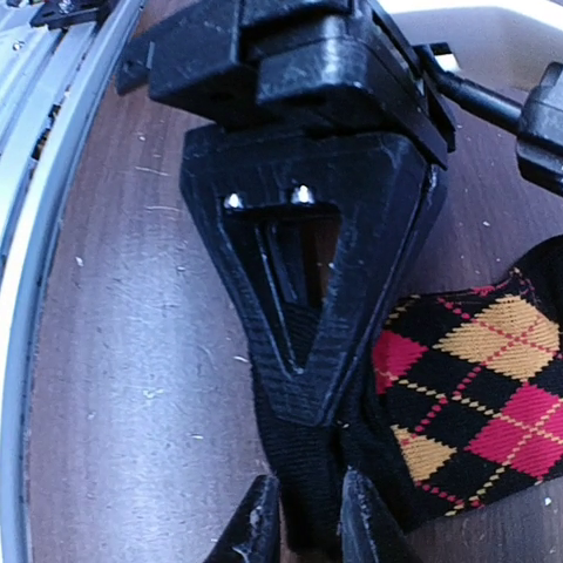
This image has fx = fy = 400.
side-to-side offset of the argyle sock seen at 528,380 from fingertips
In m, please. Probably 0.081 m right.
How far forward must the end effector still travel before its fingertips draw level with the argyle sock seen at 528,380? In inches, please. That'd be 1.6 in.
